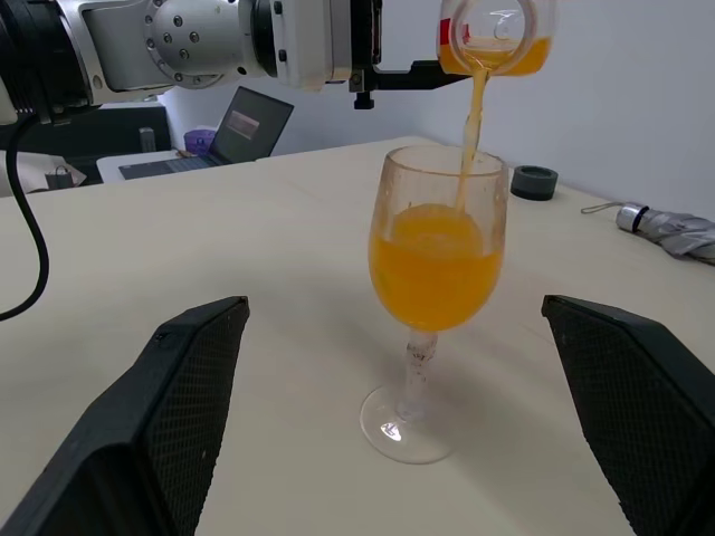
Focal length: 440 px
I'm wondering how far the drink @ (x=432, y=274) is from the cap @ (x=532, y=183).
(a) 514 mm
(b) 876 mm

a

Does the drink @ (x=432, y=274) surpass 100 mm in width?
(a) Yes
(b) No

b

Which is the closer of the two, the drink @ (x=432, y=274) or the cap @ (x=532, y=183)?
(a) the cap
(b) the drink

b

